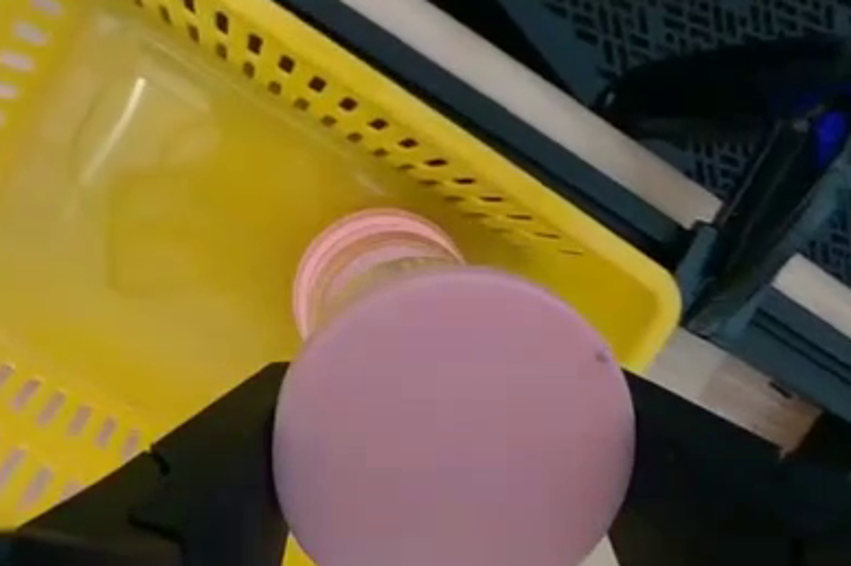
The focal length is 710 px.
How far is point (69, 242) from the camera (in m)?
0.164
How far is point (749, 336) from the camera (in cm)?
16.8
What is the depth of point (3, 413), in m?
0.160
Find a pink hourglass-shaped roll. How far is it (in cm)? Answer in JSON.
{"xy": [457, 420], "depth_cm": 8.4}
